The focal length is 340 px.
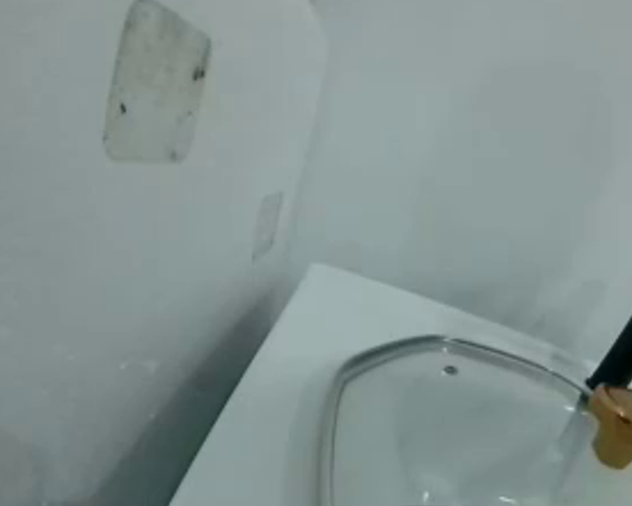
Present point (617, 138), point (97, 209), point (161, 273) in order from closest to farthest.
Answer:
point (97, 209) → point (161, 273) → point (617, 138)

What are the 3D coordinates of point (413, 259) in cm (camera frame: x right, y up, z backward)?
(11.1, -0.5, -39.1)

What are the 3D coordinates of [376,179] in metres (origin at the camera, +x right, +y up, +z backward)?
(0.064, 0.080, -0.378)

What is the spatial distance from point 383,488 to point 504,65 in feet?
1.323

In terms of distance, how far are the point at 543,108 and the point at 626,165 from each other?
12.3 cm

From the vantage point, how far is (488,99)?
339 millimetres

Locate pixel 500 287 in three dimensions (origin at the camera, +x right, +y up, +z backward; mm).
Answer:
(218, -34, -377)

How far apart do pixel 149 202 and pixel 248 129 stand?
9.8 centimetres

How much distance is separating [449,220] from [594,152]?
0.187 metres

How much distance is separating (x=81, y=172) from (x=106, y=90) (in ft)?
0.091

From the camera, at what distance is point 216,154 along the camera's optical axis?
196mm

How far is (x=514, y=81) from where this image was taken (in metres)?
0.329

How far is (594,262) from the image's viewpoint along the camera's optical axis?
34.7 cm

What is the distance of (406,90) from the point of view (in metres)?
0.353

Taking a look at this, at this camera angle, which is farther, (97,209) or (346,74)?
(346,74)

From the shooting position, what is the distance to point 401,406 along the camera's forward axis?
0.189 m

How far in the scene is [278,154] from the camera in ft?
0.963

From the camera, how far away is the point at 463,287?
15.20 inches

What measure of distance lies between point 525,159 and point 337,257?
0.237 m

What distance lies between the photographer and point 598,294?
1.156ft

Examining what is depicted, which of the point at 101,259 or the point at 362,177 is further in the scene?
the point at 362,177

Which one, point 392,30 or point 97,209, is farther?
point 392,30

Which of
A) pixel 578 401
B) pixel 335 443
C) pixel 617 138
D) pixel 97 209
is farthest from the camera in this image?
pixel 617 138
